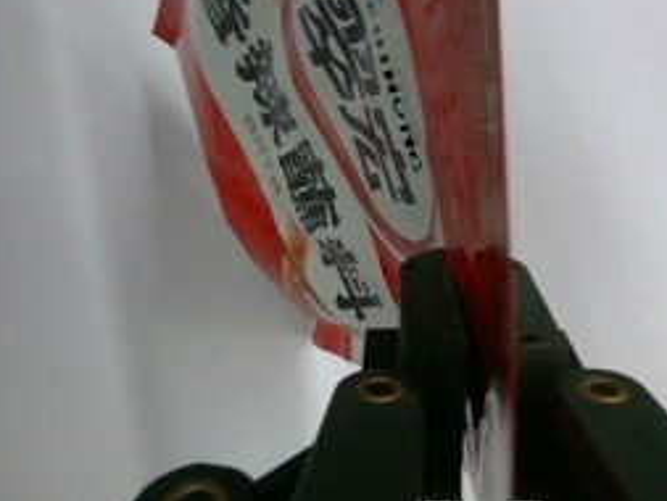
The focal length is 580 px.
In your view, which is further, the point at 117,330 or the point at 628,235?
the point at 628,235

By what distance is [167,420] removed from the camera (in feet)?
0.791

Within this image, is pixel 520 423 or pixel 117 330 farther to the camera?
pixel 117 330

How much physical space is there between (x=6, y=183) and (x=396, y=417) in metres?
0.241

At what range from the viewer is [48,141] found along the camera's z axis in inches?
10.35

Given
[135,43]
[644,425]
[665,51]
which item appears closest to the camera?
[644,425]

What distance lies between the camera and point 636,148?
335 mm

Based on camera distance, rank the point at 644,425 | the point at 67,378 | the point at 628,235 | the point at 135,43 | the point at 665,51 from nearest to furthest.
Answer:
the point at 644,425, the point at 67,378, the point at 135,43, the point at 628,235, the point at 665,51

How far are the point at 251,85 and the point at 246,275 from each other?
108 mm

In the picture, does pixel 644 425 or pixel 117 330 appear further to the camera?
pixel 117 330

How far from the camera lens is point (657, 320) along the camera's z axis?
0.995 feet

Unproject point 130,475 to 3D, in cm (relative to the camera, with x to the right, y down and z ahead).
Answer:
(-7.8, 8.8, 23.3)

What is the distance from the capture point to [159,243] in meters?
0.260

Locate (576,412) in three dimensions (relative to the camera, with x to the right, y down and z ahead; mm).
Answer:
(27, 18, 60)

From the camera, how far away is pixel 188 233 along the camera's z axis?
0.866ft

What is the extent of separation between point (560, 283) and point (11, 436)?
0.839 ft

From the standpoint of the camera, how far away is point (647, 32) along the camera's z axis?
1.196ft

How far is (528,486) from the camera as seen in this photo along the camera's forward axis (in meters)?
0.071

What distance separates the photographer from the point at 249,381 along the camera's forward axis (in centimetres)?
25.1

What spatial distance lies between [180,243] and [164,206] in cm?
1.8

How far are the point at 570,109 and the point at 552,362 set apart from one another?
302mm

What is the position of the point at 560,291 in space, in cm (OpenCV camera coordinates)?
(12.2, 2.2, 29.5)

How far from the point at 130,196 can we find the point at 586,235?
23.5cm
